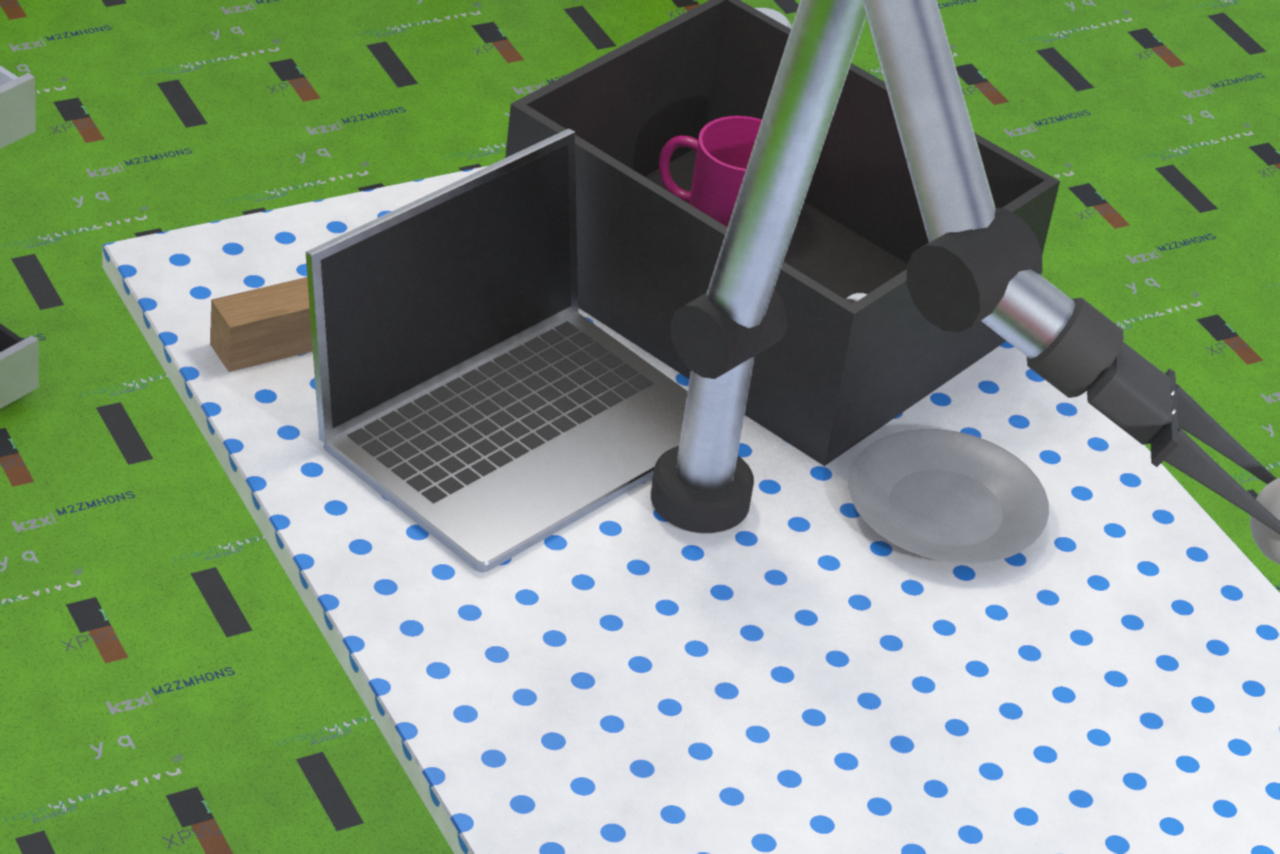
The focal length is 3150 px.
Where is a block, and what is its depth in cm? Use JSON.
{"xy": [261, 325], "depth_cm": 275.6}
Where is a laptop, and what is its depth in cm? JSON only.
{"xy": [481, 363], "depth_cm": 280.1}
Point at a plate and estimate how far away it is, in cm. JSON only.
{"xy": [948, 496], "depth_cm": 274.5}
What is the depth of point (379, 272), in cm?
266.3
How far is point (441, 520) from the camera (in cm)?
263.6
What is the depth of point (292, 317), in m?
2.769
